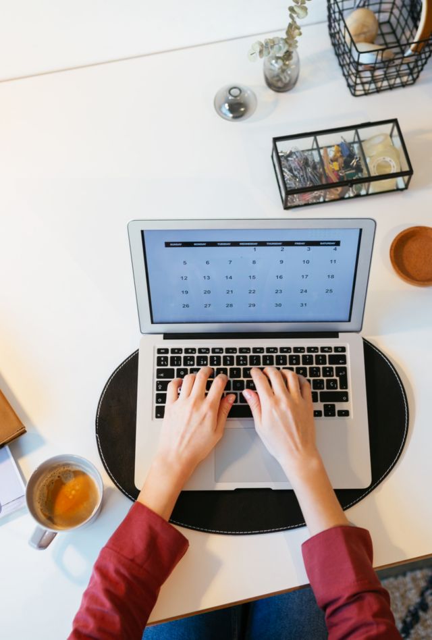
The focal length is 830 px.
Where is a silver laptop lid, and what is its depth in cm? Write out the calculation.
Location: (251, 275)
Edges: (133, 275), (368, 271)
Span in the image = sqrt((368 - 133)^2 + (275 - 271)^2) = 235 px
Real span ≈ 31.7 cm
Depth = focal length * real span / span in the image = 830 * 31.7 / 235 = 112.0 cm
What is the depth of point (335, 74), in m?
1.337
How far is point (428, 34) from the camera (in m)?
1.247
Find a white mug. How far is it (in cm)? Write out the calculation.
Location: (35, 486)
Edges: (34, 547), (78, 456)
Span in the image = sqrt((78 - 34)^2 + (547 - 456)^2) = 101 px
Real span ≈ 13.4 cm
Depth = focal length * real span / span in the image = 830 * 13.4 / 101 = 110.1 cm
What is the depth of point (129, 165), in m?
1.303
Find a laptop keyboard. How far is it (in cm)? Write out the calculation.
Location: (240, 378)
Edges: (155, 367), (347, 377)
Span in the image = sqrt((347 - 155)^2 + (377 - 367)^2) = 192 px
Real span ≈ 27.1 cm
Depth = focal length * real span / span in the image = 830 * 27.1 / 192 = 117.2 cm
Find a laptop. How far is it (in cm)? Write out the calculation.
Location: (256, 326)
Edges: (209, 221), (337, 488)
Span in the image = sqrt((337 - 209)^2 + (488 - 221)^2) = 296 px
Real span ≈ 41.0 cm
Depth = focal length * real span / span in the image = 830 * 41.0 / 296 = 115.0 cm
